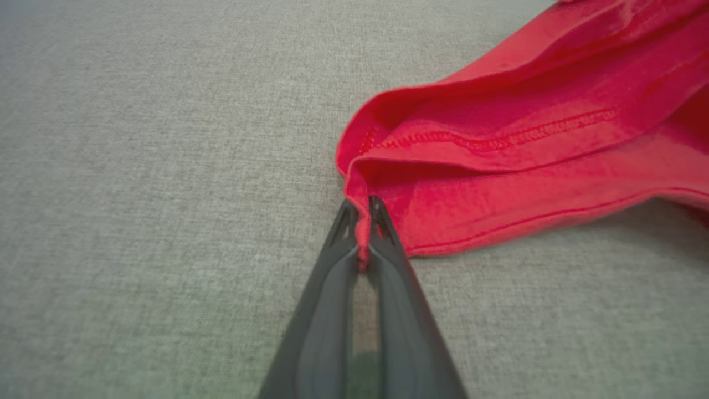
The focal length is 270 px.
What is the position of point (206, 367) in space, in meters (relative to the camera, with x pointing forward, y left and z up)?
(0.071, 0.040, -0.048)

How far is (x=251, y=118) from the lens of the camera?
12.0cm

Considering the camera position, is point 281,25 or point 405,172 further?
point 281,25

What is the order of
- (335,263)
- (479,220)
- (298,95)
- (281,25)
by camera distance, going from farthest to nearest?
(281,25)
(298,95)
(479,220)
(335,263)

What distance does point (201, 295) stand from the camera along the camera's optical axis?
0.262 feet

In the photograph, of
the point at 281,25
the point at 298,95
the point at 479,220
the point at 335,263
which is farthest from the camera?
the point at 281,25

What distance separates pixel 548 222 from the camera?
94 millimetres

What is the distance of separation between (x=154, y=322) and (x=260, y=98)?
0.10 m

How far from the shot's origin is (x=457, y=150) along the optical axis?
0.11m

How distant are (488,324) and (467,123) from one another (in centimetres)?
8.0

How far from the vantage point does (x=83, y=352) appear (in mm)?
70

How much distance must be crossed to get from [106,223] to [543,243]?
0.505ft

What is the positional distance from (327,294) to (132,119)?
0.12 meters

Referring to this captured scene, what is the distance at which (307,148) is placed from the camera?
112 millimetres

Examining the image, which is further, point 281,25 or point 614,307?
point 281,25

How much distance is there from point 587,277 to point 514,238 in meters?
0.03

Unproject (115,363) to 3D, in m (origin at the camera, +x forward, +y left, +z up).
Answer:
(0.070, 0.066, -0.047)

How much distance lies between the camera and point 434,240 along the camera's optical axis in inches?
3.64

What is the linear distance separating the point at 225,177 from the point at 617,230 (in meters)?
0.15

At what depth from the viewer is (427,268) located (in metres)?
0.09

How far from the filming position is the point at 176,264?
0.277ft

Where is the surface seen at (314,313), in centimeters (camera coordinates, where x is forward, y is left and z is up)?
(6.1, 0.9, -2.8)
